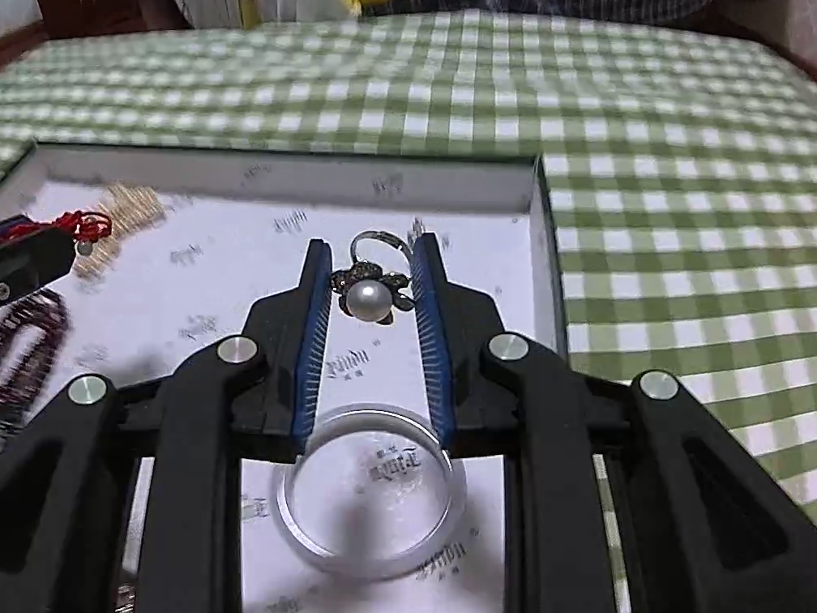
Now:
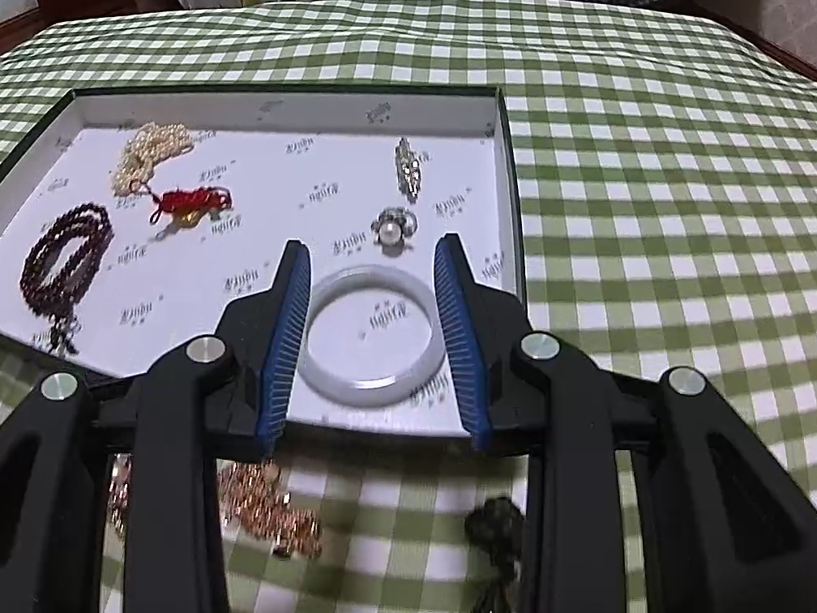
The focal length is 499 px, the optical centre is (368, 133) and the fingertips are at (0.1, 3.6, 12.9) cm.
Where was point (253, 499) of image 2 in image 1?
out of view
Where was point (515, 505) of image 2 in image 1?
out of view
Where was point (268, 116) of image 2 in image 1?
[254, 182]
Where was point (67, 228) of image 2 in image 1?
[23, 316]
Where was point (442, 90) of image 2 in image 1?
[465, 148]
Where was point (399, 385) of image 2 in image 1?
[404, 561]
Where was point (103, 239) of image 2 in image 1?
[59, 334]
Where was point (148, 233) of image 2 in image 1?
[111, 329]
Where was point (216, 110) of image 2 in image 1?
[195, 171]
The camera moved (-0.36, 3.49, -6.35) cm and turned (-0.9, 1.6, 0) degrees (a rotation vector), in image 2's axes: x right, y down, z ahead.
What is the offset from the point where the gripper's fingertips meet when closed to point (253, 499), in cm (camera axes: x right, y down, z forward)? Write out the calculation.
Same point in image 1: out of view, so can't triangulate
Estimated depth ≈ 14.9 cm
Right of the camera ≈ -4.4 cm
Down from the camera ≈ 14.1 cm
Offset = (right, down, depth) − fingertips = (-4.4, 14.1, 14.9) − (0.1, 3.6, 12.9) = (-4.5, 10.5, 2.0) cm
Between the fingers? no
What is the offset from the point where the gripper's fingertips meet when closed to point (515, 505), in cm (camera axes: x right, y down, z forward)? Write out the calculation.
Same point in image 1: out of view, so can't triangulate
Estimated depth ≈ 13.7 cm
Right of the camera ≈ 5.3 cm
Down from the camera ≈ 13.5 cm
Offset = (right, down, depth) − fingertips = (5.3, 13.5, 13.7) − (0.1, 3.6, 12.9) = (5.2, 9.9, 0.8) cm
Between the fingers? no
